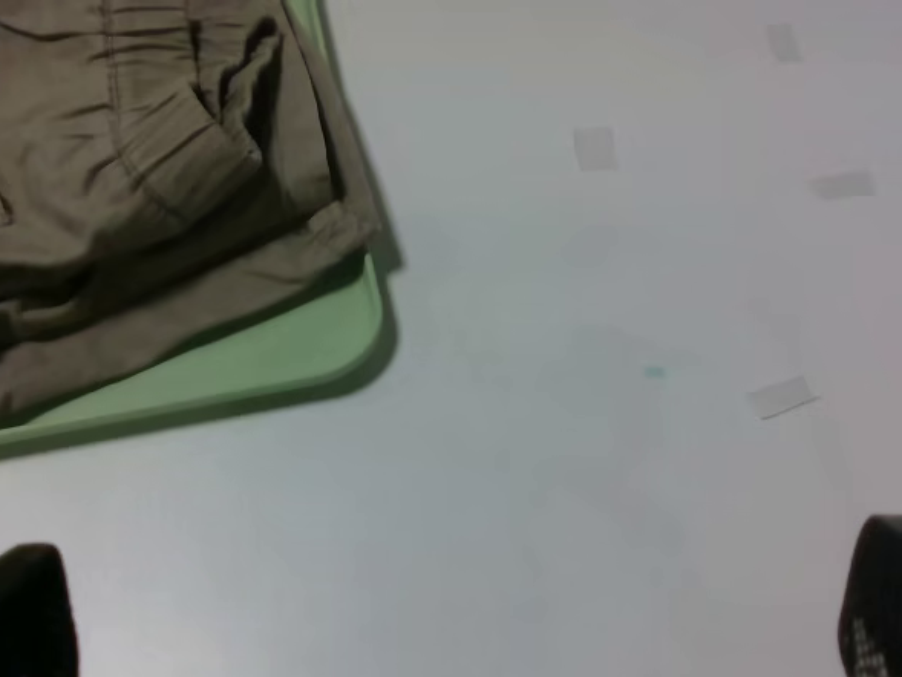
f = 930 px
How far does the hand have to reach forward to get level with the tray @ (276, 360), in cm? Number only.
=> 27.8
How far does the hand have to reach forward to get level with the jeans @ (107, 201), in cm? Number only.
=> 29.4
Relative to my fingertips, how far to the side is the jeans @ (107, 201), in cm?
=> 13.4 to the left
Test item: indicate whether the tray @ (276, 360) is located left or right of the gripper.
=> left
